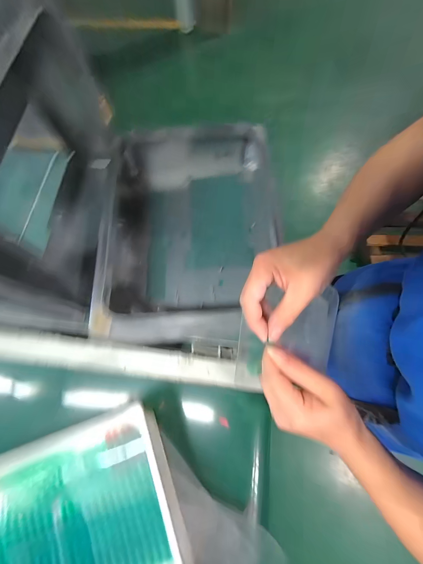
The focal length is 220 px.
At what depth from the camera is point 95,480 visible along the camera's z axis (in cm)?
38.0

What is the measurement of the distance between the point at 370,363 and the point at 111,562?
19.83 inches

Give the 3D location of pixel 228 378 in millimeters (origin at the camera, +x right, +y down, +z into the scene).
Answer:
(32, 185, 429)

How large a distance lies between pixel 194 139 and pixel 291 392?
1.801 ft

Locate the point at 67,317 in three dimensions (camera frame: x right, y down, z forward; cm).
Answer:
(-32.0, 7.9, 49.4)

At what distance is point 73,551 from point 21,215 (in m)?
0.68

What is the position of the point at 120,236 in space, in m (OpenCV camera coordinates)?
(-0.208, -0.104, 0.509)

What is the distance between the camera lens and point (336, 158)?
1482 millimetres

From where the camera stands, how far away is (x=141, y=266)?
52.3cm

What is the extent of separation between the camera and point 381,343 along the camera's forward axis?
326 millimetres

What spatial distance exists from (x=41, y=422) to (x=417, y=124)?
106.4 cm

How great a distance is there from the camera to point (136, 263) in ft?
1.70

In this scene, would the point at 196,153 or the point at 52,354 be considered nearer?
the point at 52,354

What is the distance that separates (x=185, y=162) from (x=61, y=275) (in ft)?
1.38

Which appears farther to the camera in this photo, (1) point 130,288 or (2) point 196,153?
(2) point 196,153

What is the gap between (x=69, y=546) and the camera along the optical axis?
0.35 m

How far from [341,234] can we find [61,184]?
684 millimetres

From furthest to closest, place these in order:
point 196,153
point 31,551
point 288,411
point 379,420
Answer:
point 196,153 → point 31,551 → point 379,420 → point 288,411

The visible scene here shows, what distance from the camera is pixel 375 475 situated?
19.0cm

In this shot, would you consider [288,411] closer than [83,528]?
Yes

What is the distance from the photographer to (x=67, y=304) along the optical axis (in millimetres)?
489

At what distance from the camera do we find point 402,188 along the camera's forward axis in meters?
0.24

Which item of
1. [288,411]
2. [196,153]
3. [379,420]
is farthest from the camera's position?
[196,153]
